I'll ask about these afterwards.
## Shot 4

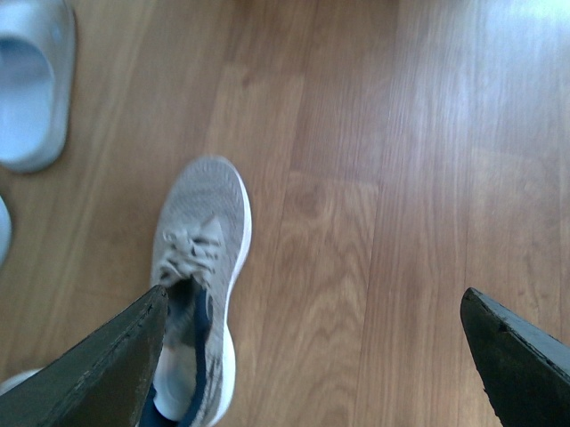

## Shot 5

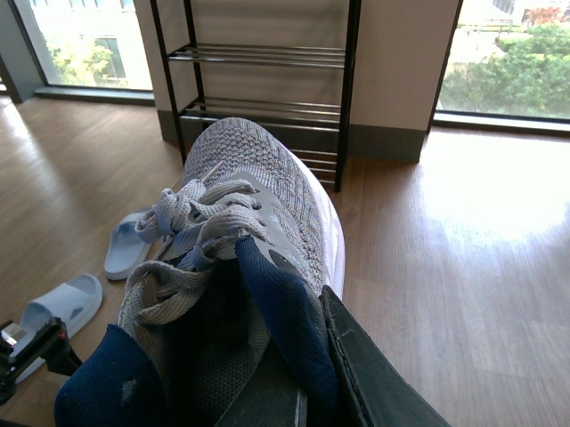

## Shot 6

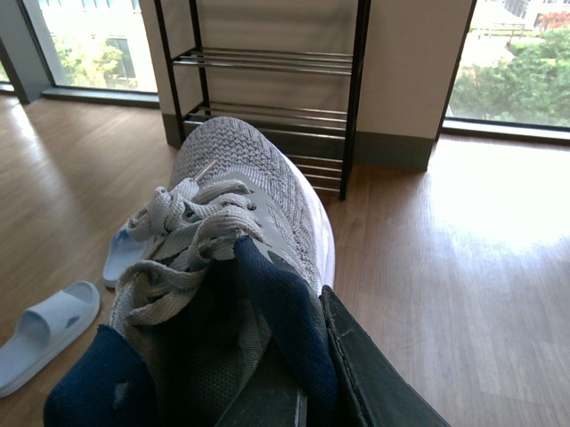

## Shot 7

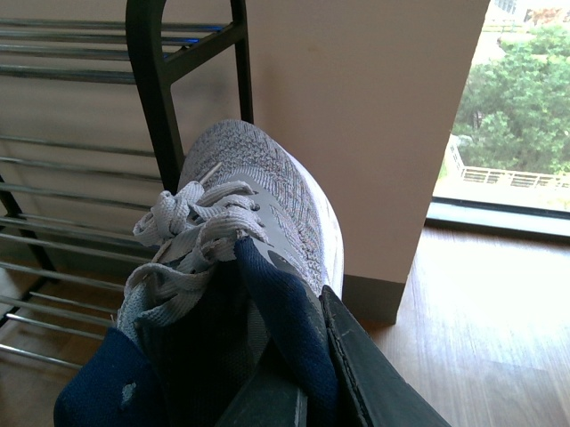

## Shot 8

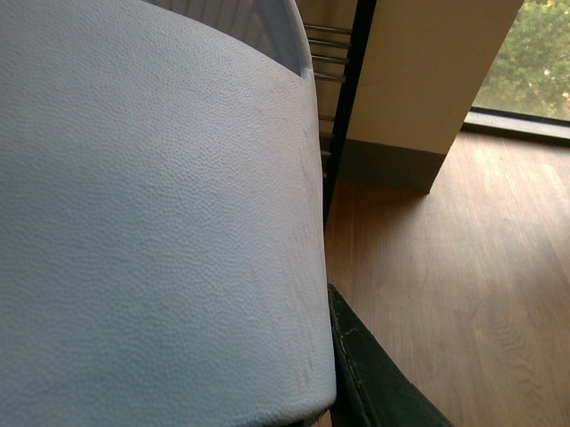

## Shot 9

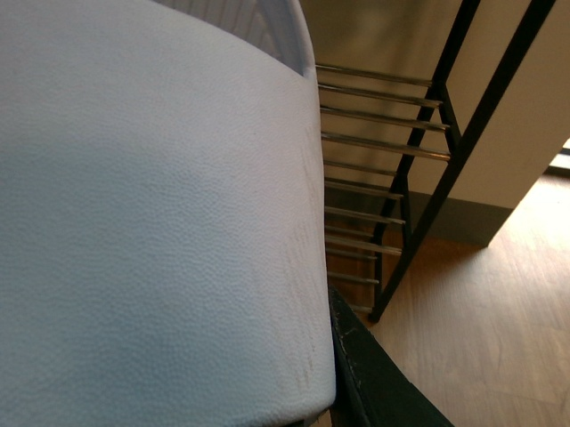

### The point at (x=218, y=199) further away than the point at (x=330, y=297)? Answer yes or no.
No.

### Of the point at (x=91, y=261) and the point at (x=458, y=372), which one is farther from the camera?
The point at (x=458, y=372).

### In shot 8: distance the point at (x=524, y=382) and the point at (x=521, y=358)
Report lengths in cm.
4.3 cm.

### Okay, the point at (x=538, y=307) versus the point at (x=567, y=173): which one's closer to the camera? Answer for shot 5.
The point at (x=538, y=307).

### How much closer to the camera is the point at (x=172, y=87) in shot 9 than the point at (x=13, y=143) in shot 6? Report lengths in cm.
127.9 cm.

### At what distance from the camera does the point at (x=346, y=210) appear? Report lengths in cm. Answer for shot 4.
40.1 cm.

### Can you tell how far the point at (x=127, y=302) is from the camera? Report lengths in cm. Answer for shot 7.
9.5 cm.

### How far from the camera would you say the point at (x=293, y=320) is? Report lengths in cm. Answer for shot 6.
7.0 cm.

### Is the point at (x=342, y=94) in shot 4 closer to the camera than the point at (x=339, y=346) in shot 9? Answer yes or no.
No.

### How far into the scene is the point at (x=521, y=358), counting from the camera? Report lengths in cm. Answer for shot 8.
59.6 cm.

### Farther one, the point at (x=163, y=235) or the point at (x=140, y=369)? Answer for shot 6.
The point at (x=163, y=235).

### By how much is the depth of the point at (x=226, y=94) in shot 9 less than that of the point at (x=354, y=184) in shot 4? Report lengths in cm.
34.3 cm.

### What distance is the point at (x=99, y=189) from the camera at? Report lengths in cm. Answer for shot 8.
5.6 cm.

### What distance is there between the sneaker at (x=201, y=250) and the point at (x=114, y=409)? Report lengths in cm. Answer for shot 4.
22.6 cm.

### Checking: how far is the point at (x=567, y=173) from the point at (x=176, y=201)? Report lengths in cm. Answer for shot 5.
142.8 cm.

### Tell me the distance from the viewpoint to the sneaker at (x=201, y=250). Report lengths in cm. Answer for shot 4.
29.7 cm.

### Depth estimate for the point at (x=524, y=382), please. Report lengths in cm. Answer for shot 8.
56.8 cm.

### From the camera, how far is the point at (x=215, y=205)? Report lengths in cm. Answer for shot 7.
12.0 cm.

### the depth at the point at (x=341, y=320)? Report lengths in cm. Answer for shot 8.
7.7 cm.

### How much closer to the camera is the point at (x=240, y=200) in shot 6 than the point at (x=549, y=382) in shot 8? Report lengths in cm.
44.7 cm.

